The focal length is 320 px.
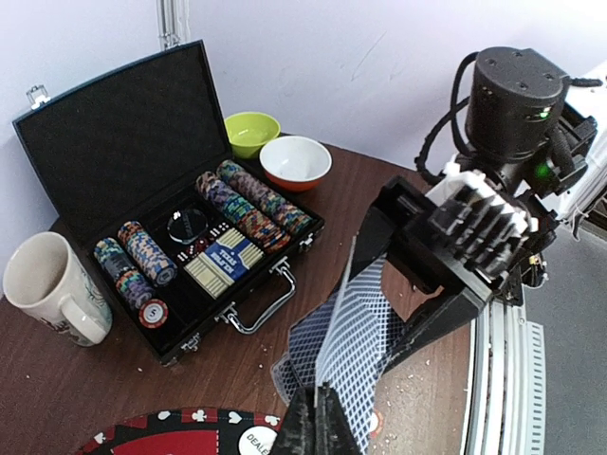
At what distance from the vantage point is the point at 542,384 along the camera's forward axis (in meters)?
0.367

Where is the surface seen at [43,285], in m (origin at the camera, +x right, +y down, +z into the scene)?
(-0.316, 0.057, 0.279)

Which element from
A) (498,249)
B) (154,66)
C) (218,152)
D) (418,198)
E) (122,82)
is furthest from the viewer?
(218,152)

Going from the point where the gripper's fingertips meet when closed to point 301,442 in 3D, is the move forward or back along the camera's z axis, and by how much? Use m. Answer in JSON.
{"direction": "back", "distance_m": 0.031}

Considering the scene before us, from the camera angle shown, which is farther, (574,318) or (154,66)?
(574,318)

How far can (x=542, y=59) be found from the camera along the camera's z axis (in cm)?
14.9

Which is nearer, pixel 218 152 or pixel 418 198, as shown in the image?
pixel 418 198

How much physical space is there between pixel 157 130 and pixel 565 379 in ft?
2.461

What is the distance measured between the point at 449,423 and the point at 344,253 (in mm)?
284

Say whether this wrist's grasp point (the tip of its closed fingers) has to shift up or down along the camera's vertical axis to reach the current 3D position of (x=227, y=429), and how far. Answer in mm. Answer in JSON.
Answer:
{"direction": "down", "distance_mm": 162}

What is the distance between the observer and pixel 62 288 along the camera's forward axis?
0.239 metres

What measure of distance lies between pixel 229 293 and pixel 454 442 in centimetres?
34.4

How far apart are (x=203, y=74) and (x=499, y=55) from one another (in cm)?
42.7

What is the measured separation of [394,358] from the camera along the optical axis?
17.7 centimetres

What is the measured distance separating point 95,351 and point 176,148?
0.317 metres

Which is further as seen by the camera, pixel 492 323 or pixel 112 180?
pixel 492 323

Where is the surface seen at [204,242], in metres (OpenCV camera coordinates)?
(-0.150, 0.007, 0.425)

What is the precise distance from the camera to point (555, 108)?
144mm

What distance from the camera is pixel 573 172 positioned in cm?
19.4

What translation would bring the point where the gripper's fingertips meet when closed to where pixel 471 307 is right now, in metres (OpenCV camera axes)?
(0.092, -0.011, 0.075)

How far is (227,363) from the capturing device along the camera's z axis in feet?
1.158

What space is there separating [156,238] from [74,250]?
0.497 feet

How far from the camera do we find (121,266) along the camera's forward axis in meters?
0.362

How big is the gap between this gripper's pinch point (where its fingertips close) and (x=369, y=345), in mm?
81

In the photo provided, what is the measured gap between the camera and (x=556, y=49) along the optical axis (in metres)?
0.387

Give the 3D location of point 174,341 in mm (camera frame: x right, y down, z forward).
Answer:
(-157, 119, 325)

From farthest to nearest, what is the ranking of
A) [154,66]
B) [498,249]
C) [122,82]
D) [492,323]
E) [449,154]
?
[449,154] → [492,323] → [154,66] → [122,82] → [498,249]
